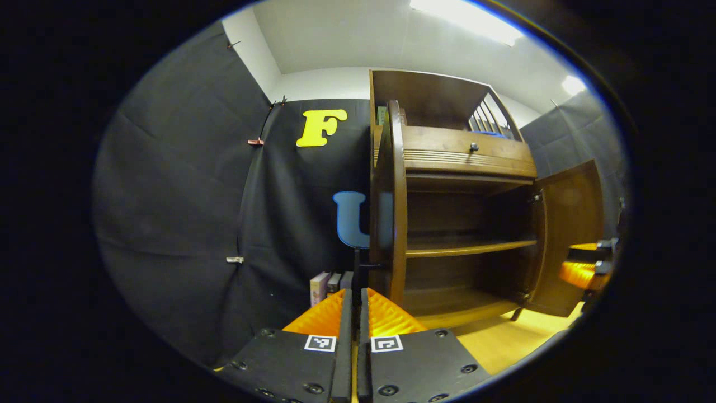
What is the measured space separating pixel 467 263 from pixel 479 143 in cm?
62.2

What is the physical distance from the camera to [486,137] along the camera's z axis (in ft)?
1.38

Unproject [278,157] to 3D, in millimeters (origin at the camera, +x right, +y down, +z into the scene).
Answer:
(-447, -306, 924)

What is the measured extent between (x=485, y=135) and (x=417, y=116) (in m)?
0.56

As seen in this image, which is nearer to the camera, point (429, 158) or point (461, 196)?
point (429, 158)

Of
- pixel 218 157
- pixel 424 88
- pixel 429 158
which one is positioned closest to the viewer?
pixel 429 158

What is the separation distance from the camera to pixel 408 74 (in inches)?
22.72

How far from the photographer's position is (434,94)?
2.215ft

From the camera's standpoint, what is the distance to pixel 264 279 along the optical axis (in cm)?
79.1

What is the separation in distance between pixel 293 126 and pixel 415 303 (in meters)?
1.25

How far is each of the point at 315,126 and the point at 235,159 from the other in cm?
52.4

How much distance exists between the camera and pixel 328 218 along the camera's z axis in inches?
35.06

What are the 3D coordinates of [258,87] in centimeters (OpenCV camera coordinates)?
(-60.3, -82.0, 75.2)

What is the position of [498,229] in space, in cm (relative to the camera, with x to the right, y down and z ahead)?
(62.8, 12.9, 60.5)

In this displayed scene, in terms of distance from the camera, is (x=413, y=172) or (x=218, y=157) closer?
(x=413, y=172)

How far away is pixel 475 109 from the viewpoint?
70.4 centimetres

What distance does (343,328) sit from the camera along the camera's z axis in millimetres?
68

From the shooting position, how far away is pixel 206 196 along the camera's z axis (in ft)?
1.73

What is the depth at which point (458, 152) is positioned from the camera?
0.42m

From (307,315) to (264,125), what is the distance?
48.15 inches

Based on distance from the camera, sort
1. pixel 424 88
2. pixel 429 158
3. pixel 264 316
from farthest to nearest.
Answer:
pixel 264 316, pixel 424 88, pixel 429 158

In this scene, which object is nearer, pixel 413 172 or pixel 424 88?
pixel 413 172

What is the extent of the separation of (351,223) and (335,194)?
18.3 centimetres
